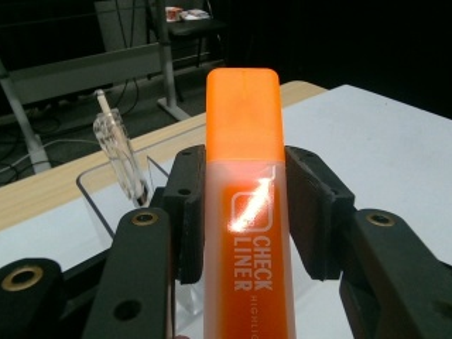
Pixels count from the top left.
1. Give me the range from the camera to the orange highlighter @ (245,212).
I'd estimate 8.9 centimeters.
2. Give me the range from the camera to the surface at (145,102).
I'd estimate 200.9 centimeters.
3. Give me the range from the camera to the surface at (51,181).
I'd estimate 34.9 centimeters.
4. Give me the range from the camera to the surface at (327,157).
I'd estimate 35.8 centimeters.
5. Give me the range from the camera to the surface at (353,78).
I'd estimate 112.2 centimeters.
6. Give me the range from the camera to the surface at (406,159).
I'd estimate 35.6 centimeters.
